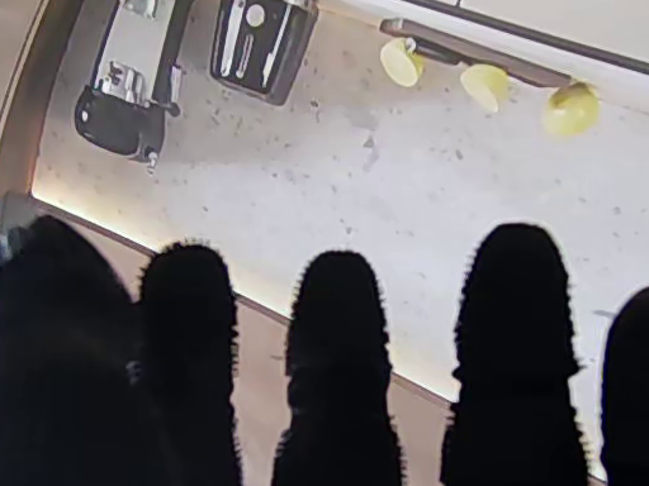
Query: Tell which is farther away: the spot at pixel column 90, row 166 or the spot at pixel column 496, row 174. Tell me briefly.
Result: My answer is the spot at pixel column 90, row 166.
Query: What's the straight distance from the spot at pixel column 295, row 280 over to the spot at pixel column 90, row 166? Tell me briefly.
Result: Roughly 274 mm.
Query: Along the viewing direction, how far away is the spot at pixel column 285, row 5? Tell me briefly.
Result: Its depth is about 694 mm.
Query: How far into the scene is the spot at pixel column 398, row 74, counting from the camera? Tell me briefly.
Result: Roughly 648 mm from the viewpoint.
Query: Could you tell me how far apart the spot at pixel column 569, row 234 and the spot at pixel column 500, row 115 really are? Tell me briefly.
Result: I'd say 120 mm.
